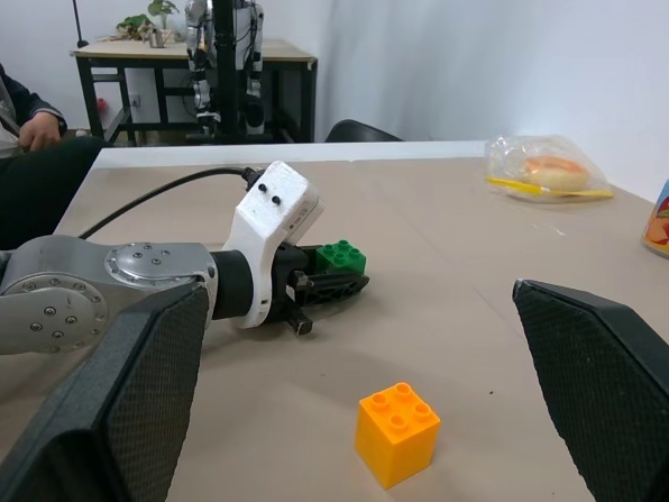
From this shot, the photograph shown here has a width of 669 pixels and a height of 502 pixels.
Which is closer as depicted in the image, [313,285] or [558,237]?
[313,285]

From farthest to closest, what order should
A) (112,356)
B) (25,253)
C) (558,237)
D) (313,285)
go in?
(558,237), (313,285), (25,253), (112,356)

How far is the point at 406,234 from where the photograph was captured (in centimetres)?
49.5

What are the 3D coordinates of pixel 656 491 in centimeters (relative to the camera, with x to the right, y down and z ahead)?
(4.6, 3.4, 6.5)

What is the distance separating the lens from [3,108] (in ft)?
3.260

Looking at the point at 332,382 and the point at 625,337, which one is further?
the point at 332,382

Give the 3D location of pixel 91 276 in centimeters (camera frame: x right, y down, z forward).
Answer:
(-12.9, 1.4, 23.1)

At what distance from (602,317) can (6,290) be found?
0.832ft

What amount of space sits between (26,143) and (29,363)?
91.6 centimetres

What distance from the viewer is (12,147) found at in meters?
0.969

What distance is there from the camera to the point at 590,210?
1.976ft

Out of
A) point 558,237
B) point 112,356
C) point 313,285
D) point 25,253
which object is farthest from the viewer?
point 558,237

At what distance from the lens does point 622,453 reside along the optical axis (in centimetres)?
6.9

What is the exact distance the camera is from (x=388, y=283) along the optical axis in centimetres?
40.2

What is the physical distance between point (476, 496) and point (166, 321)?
0.214 m

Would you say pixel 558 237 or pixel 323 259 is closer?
pixel 323 259

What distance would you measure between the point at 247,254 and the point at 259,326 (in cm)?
6.7

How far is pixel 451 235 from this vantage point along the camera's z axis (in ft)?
1.643

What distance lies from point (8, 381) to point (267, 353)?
16.3cm

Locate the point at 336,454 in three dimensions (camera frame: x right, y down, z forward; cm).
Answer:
(0.1, 11.2, 24.4)

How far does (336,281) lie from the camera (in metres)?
0.346

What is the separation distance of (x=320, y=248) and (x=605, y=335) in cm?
30.7

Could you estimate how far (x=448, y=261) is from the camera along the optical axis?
1.467ft
